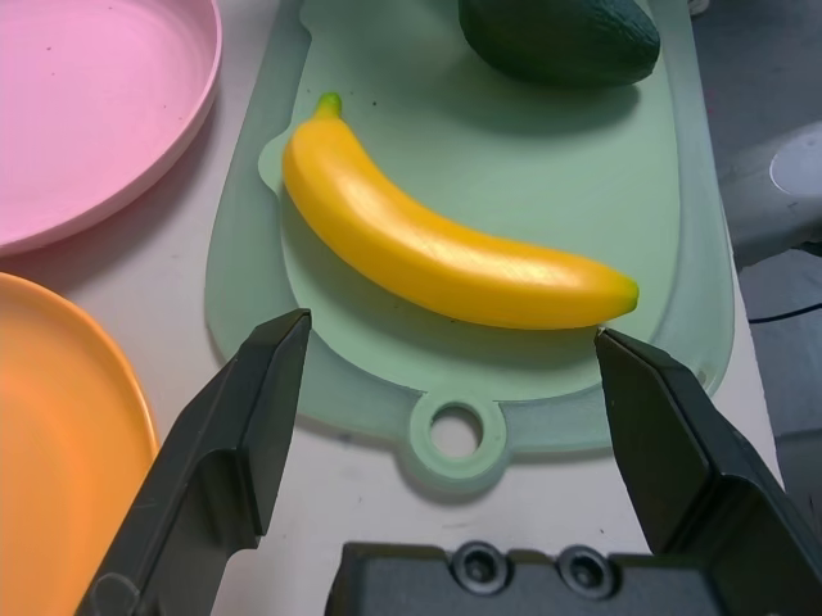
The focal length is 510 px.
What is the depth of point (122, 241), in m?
0.22
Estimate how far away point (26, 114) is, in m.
0.24
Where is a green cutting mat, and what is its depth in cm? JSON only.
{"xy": [669, 193], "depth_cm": 22.6}
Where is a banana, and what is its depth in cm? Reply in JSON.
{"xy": [450, 249], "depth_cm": 18.5}
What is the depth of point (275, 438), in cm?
9.8
